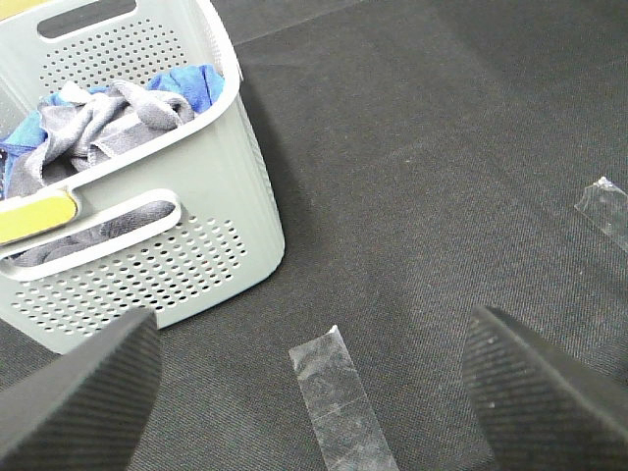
Looking through the camera, the spot at pixel [142, 170] is about 0.296m away.
Between the spot at pixel [193, 438] and the grey basket near [211, 226], the distance is 0.160m.
distance from the spot at pixel [301, 375] to the blue cloth near [198, 85] is roughly 0.315m
From where the picture was taken, the blue cloth near [198, 85] is about 0.514m away.
The estimated depth of the spot at pixel [193, 438] from the camera is 0.366m.
distance from the spot at pixel [170, 451] to the spot at pixel [564, 260] is roughly 0.343m
Between the grey basket near [211, 226] and the spot at pixel [568, 159], the one lying at greater depth is the spot at pixel [568, 159].
The spot at pixel [301, 375] is at a depth of 0.381m.
